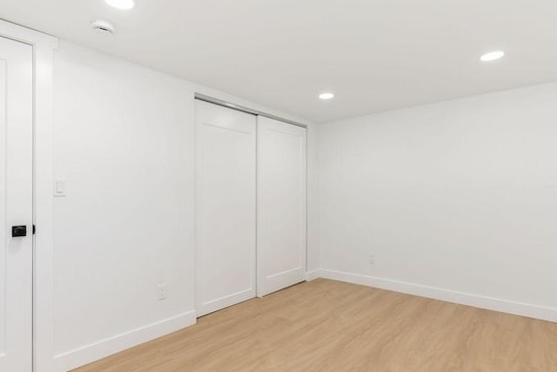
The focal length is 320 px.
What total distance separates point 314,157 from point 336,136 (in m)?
0.46

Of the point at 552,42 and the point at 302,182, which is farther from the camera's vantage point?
the point at 302,182

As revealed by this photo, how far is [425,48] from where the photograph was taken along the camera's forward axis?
8.14 ft

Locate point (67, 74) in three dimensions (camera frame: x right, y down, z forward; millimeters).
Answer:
(-1549, -815, 2383)

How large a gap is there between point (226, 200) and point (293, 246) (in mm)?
1412

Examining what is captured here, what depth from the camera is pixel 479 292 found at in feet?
11.8

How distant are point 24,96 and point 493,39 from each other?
3291mm

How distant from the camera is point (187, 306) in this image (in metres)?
3.09

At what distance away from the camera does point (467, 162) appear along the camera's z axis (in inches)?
146

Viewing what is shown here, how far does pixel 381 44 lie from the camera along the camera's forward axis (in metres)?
2.41

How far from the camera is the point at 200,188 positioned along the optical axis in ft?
10.9

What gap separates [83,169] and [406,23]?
2511 mm

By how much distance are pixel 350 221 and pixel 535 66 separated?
2.68m

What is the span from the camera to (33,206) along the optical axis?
7.19ft

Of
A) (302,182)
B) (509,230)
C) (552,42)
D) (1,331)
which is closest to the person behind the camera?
(1,331)

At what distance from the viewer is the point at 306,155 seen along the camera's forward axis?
4851 millimetres

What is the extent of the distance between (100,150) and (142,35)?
932 mm

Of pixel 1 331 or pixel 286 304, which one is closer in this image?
pixel 1 331

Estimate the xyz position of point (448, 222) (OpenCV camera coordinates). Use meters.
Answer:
(2.04, 0.44, 3.83)

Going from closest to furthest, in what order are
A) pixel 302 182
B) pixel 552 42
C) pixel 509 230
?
pixel 552 42 → pixel 509 230 → pixel 302 182

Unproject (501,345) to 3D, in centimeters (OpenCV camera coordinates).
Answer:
(189, 136, 266)

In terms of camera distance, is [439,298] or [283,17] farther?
[439,298]

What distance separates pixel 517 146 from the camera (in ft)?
11.2
